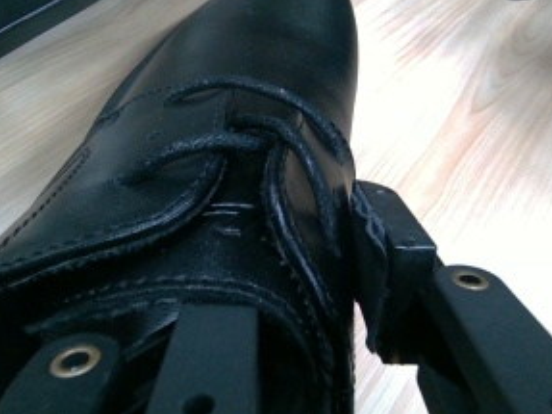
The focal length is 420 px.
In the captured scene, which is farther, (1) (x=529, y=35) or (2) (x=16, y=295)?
(1) (x=529, y=35)

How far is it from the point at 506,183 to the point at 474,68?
0.279ft

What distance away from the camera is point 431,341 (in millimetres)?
75

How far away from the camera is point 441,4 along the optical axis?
0.30 metres

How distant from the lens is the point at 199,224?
0.08 metres

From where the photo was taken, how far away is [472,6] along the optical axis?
0.30 meters

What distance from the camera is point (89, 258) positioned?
0.07 m

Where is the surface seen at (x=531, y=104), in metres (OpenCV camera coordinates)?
(0.174, -0.069, 0.282)

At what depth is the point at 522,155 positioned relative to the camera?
0.26 metres

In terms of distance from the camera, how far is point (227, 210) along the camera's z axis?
0.272ft

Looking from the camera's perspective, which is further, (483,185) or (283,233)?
(483,185)

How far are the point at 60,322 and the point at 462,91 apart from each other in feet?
0.89

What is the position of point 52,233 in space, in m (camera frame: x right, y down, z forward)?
(-0.041, 0.005, 0.076)

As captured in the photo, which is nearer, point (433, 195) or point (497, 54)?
point (433, 195)

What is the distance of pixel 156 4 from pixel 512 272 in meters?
0.24

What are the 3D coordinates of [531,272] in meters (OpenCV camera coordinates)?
(0.143, 0.037, 0.230)

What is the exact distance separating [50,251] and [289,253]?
0.137 ft

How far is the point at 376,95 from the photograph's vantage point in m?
0.25

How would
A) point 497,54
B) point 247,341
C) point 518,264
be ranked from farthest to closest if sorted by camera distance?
point 497,54, point 518,264, point 247,341

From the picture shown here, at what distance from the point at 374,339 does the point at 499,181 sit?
0.20 meters

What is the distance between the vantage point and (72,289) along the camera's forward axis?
73mm

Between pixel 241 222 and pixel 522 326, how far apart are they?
0.165ft

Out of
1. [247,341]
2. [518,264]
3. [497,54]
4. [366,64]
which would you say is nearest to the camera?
[247,341]
